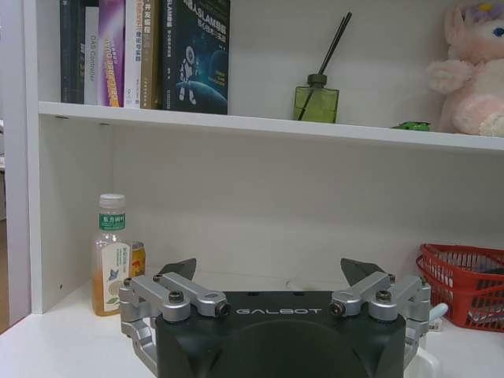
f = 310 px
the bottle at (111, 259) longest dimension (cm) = 20.4
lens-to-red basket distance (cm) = 51.4
